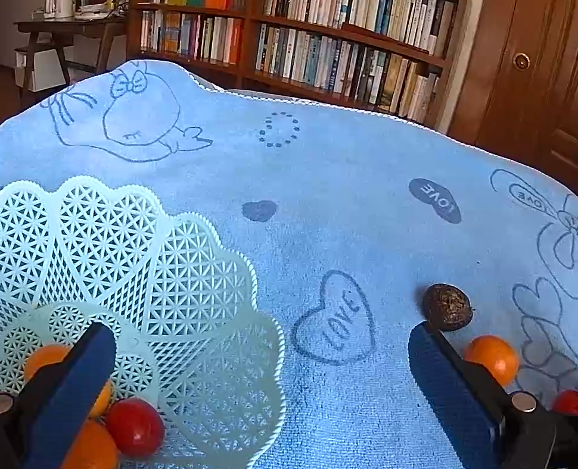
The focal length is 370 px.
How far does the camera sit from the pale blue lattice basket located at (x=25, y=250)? 7.5in
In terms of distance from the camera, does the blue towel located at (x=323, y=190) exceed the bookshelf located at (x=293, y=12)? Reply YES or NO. NO
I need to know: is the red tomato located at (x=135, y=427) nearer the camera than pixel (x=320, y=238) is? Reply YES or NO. YES
